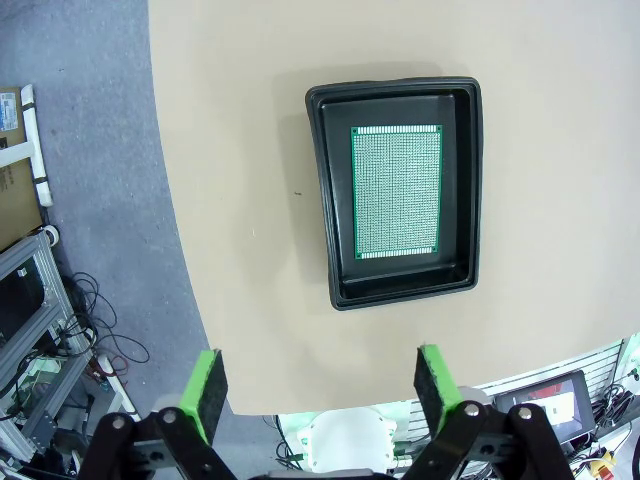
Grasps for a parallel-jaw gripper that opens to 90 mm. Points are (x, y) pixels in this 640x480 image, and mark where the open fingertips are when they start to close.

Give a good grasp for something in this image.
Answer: [[304, 202], [348, 202]]

